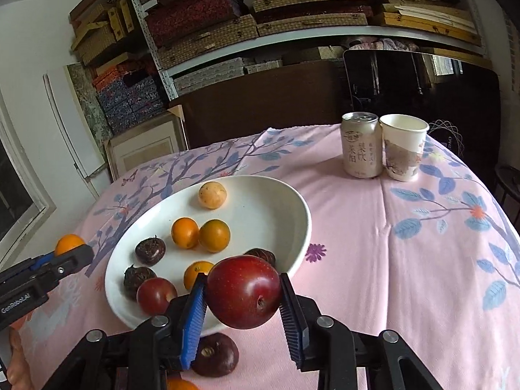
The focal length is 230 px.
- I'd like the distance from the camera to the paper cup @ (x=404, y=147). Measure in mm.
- Around 227 millimetres
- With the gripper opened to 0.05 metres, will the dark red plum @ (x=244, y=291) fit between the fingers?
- Yes
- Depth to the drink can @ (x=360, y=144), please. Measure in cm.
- Around 26 centimetres
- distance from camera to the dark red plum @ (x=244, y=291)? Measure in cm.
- Around 10 centimetres
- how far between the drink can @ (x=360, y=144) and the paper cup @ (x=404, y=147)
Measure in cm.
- Around 6 centimetres
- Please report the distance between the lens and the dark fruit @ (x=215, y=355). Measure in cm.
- Around 15 centimetres
